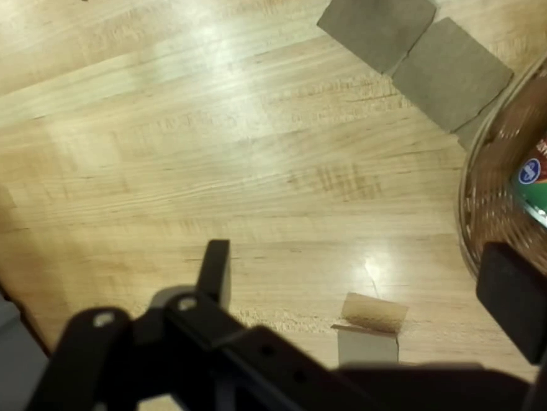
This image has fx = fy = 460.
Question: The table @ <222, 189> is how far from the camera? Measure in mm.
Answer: Approximately 347 mm.

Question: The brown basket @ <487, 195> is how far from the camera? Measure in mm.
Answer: Approximately 226 mm.

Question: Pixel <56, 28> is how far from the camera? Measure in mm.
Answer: Approximately 356 mm.

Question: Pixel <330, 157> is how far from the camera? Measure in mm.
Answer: Approximately 300 mm.

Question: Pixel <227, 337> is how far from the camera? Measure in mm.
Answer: Approximately 94 mm.

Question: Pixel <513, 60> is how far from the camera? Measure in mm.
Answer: Approximately 235 mm.

